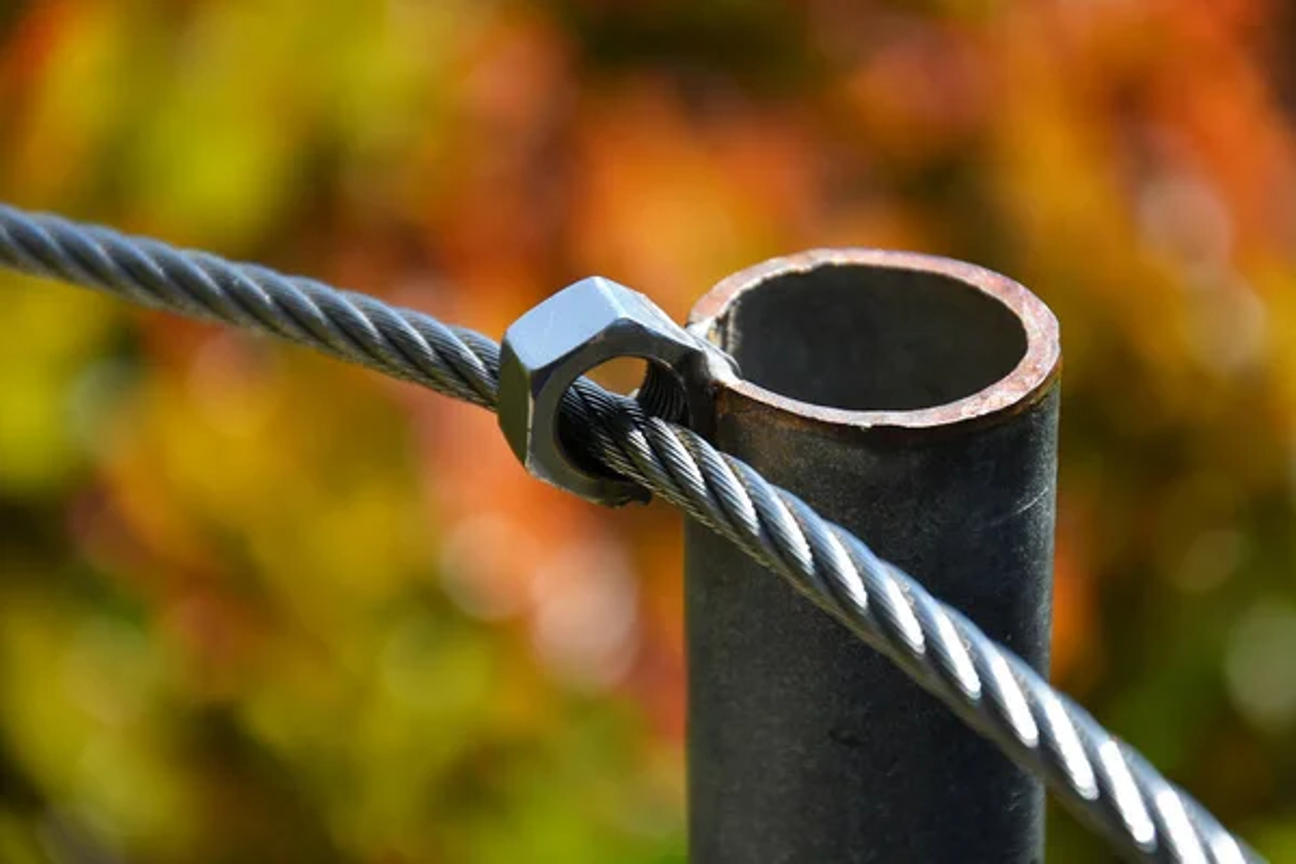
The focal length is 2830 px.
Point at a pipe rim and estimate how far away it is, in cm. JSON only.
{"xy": [953, 271], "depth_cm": 35.9}
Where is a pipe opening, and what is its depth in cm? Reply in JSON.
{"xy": [871, 335], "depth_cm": 36.7}
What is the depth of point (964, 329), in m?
0.36
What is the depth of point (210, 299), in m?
0.37
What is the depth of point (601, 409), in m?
0.33
